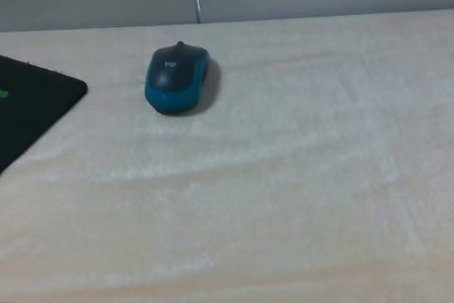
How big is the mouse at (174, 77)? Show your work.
True size ≈ 7.7 cm
Edges: (164, 114), (185, 43)
Size in pixels = √((185 − 164)² + (114 − 43)²) = 74 px
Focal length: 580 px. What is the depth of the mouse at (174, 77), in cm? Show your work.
Distance from the camera = focal length × true size / size in pixels = 580 × 7.7 / 74 = 60.4 cm
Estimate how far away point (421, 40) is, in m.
0.613
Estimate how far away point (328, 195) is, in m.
0.478
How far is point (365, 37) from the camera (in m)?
0.626
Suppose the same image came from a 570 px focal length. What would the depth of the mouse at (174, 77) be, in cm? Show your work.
Distance from the camera = focal length × true size / size in pixels = 570 × 7.7 / 74 = 59.3 cm
